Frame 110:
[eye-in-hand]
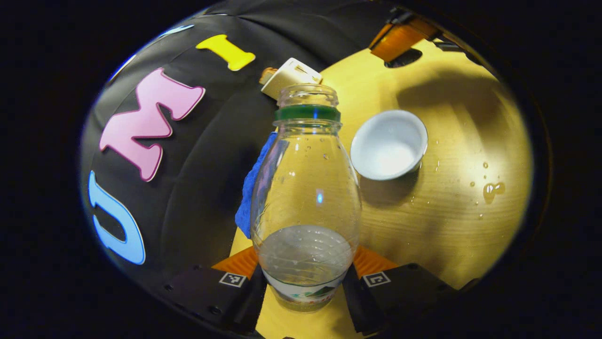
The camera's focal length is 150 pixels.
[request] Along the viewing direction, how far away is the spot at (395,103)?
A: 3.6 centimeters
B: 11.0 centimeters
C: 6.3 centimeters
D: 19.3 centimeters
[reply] D
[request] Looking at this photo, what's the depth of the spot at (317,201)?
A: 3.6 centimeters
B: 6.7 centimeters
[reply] B
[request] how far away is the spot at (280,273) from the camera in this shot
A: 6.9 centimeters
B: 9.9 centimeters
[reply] A
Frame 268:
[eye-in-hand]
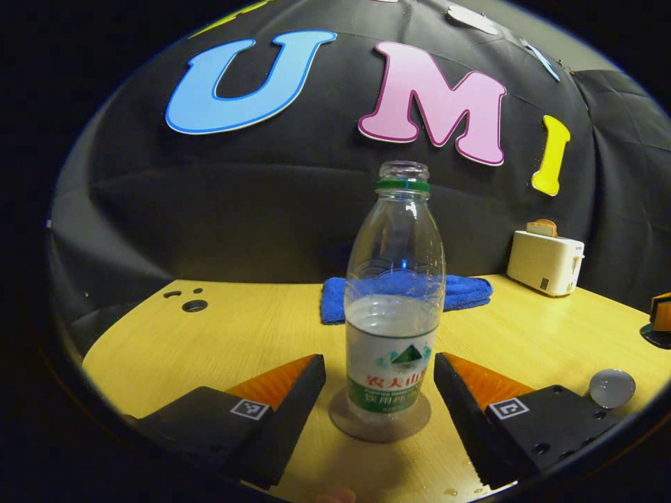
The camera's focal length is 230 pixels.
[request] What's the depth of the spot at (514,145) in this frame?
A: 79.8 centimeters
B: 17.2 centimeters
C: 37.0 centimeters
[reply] C
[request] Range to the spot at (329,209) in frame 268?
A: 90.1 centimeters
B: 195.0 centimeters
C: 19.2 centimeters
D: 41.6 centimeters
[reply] D
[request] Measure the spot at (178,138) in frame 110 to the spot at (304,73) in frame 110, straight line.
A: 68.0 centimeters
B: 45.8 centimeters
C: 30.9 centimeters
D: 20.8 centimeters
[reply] B
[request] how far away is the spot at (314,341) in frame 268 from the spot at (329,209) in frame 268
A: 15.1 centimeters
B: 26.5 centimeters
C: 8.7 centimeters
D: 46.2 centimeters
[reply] B
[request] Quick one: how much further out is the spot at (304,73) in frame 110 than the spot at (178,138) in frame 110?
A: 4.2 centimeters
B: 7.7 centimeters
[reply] B
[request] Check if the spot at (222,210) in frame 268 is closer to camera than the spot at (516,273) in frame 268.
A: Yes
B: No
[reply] A
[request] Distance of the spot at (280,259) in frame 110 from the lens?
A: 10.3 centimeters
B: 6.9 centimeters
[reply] B
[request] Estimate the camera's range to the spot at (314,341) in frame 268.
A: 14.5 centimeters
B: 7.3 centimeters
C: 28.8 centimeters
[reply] C
